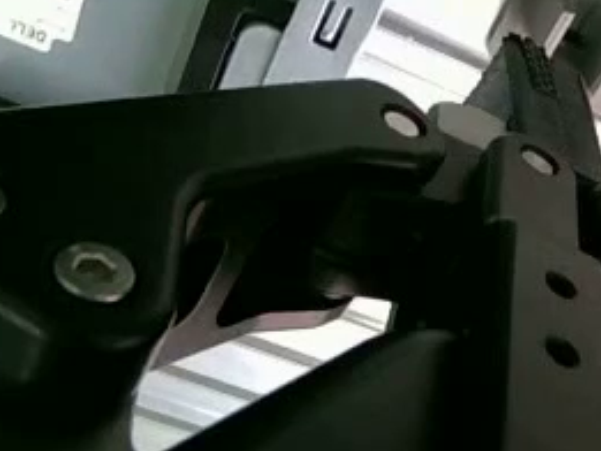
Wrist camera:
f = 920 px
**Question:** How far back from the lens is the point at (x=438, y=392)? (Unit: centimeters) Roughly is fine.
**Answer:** Its depth is about 9 cm.

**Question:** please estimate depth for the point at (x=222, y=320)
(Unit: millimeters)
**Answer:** The depth is 111 mm.

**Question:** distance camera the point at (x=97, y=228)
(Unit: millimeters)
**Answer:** The camera is 85 mm from the point at (x=97, y=228).

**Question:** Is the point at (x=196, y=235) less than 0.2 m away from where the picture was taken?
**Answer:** Yes.

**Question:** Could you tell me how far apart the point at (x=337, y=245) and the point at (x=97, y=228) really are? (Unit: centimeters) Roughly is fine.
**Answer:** I get 4 cm.

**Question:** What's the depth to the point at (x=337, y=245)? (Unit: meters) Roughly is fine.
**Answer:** 0.12 m from the camera.

